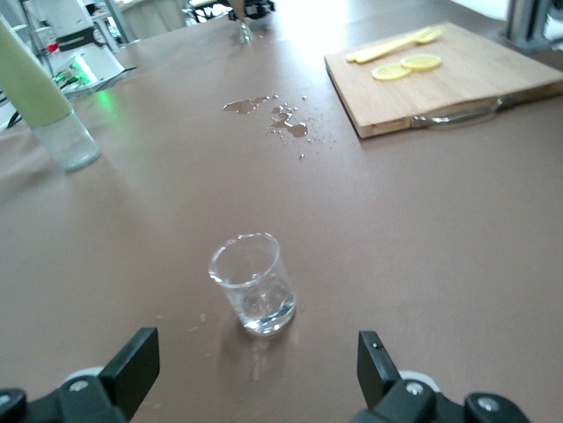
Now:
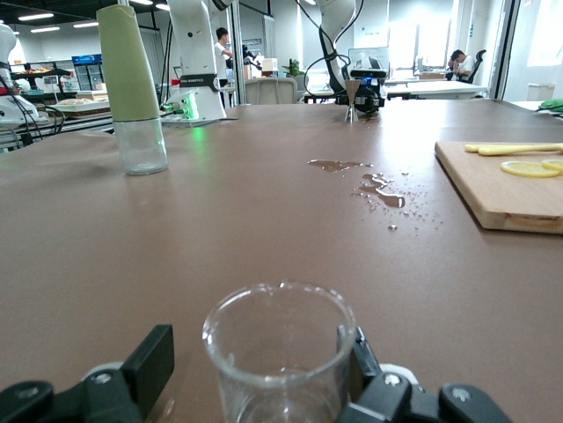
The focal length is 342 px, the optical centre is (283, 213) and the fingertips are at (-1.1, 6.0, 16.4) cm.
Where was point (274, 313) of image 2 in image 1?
[240, 252]
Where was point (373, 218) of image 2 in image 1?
[286, 152]
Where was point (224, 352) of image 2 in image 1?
[222, 280]
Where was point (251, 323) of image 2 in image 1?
[228, 261]
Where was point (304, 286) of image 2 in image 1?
[250, 234]
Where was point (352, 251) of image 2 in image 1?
[277, 186]
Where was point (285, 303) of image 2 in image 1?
[243, 245]
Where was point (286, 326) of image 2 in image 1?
[248, 256]
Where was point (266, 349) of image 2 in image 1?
[242, 270]
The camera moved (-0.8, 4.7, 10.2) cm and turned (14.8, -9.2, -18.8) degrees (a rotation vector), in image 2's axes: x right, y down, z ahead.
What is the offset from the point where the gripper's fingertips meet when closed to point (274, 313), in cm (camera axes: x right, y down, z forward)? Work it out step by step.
Match in image 1: (240, 252)
Lens distortion: small, but there's too little parallax to triangulate reliably
Depth by eye ≈ 15.3 cm
Right of the camera = (x − centre x) × depth / focal length = (274 − 283) × 15.3 / 342 = -0.4 cm
Down from the camera = (y − centre y) × depth / focal length = (313 − 213) × 15.3 / 342 = 4.5 cm
From the fingertips = (right, down, depth) − fingertips = (-0.4, 4.5, 15.3) − (-1.1, 6.0, 16.4) = (0.7, -1.5, -1.1) cm
Between the fingers? maybe
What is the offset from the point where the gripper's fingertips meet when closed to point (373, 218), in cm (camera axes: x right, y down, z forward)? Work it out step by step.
Match in image 1: (286, 152)
Lens distortion: small
Without the rotation = (286, 152) rotated by (-14.8, 9.2, 18.8) degrees = (346, 253)
Parallax in y = 253 − 218 = 35 px
Pixels from centre = 253 − 213 = 40 px
Depth = (focal length × move down − pixels from centre × move ahead) / parallax = (342 × 4.7 − 40 × 10.2) / 35 = (1607.4 − 408) / 35 = 1199.4 / 35 = 34.3 cm
Right of the camera = (x − centre x) × depth / focal length = (373 − 283) × 34.3 / 342 = 9.0 cm
Down from the camera = (y − centre y) × depth / focal length = (218 − 213) × 34.3 / 342 = 0.5 cm
From the fingertips = (right, down, depth) − fingertips = (9.0, 0.5, 34.3) − (-1.1, 6.0, 16.4) = (10.1, -5.5, 17.9) cm
Between the fingers? no
